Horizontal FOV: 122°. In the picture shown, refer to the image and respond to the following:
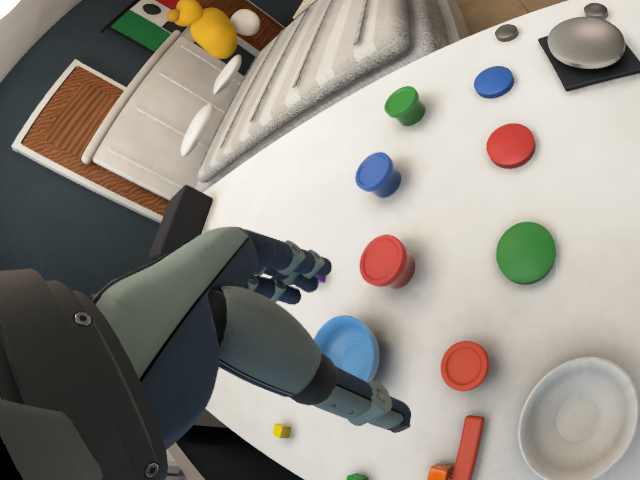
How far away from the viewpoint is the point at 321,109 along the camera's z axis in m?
1.18

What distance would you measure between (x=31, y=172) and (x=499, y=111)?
108.42 inches

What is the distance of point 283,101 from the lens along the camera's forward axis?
119.3 centimetres

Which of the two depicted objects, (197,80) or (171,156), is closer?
(171,156)

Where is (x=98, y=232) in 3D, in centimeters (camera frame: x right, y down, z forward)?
(-172.1, -5.8, 190.3)

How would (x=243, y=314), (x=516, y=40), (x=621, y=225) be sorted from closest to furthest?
(x=243, y=314) → (x=621, y=225) → (x=516, y=40)

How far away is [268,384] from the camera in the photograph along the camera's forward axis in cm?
8.0

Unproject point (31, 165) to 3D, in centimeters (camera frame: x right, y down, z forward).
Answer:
(-223.4, -57.7, 151.9)

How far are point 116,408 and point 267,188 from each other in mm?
689

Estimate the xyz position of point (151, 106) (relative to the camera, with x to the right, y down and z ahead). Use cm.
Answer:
(-142.8, -113.1, 210.5)

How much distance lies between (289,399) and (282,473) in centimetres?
89.1

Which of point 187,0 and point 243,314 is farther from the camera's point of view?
point 187,0

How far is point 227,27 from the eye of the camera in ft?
6.88

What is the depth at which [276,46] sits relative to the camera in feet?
6.47

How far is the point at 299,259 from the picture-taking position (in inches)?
5.95

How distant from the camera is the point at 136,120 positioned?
200.9 cm

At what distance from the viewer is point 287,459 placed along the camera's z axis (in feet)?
1.10

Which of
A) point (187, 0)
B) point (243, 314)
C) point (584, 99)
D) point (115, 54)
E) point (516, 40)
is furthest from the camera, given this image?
point (115, 54)

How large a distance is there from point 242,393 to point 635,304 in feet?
1.80

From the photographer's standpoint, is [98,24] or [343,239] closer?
[343,239]

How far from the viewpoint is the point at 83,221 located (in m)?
1.82

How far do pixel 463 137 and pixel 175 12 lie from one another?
2717mm

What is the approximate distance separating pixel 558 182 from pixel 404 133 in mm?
248
